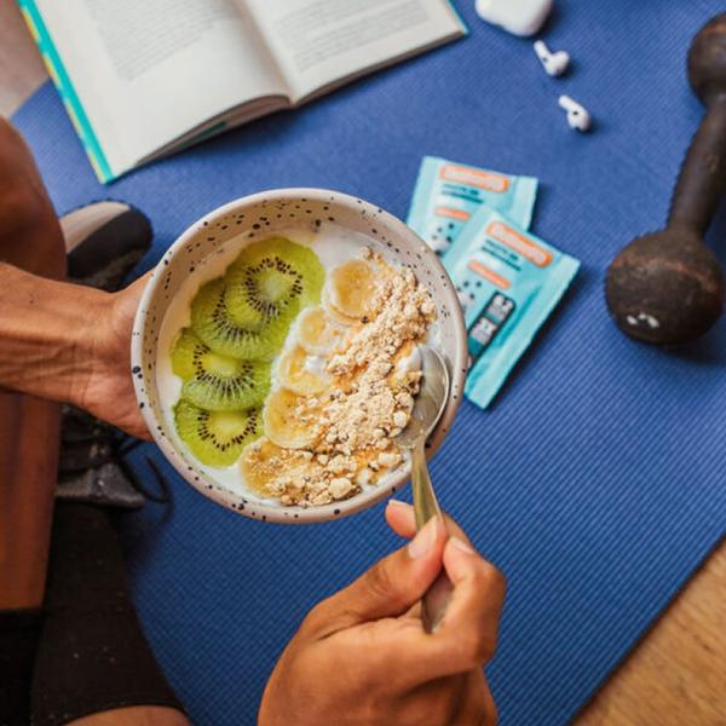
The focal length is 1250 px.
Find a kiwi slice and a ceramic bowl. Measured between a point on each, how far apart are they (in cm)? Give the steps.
Kiwi slice: pixel (272, 281), depth ≈ 57.5 cm
Ceramic bowl: pixel (257, 228), depth ≈ 56.7 cm
Offset across the image ≈ 2.4 cm
Depth offset = 57.5 − 56.7 = 0.8 cm
Total distance = √(offset across the image² + depth offset²) = √(2.4² + 0.8²) = 2.5 cm
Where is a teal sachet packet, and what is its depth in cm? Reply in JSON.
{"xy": [503, 295], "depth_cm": 79.0}
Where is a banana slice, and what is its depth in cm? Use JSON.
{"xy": [289, 420], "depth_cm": 55.7}
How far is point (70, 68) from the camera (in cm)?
83.3
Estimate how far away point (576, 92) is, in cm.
82.0
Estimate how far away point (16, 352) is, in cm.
64.1
